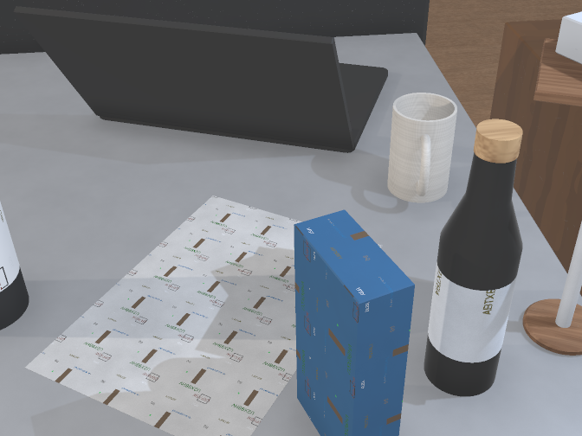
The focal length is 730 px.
Question: Is the bottle at (476,269) more than 690 millimetres from where the picture was taken?
Answer: no

Question: How much farther from the camera is the laptop at (210,78) than the box at (349,329)? Use a full sentence.
Answer: The depth of the laptop at (210,78) exceeds that of the box at (349,329) by 375 millimetres.

Question: Can you estimate how far the laptop at (210,78) is from the bottle at (476,269)? Use a full sentence.
Answer: Going straight from the bottle at (476,269) to the laptop at (210,78) covers 427 millimetres.

Question: Depth to the spot at (324,334), please. Use a full sentence.
Answer: The spot at (324,334) sits 497 millimetres from the camera.

Question: Of the spot at (368,406) and the spot at (216,243), which one is farther from the camera? Use a full sentence.
Answer: Measured from the camera, the farther of the spot at (216,243) and the spot at (368,406) is the spot at (216,243).

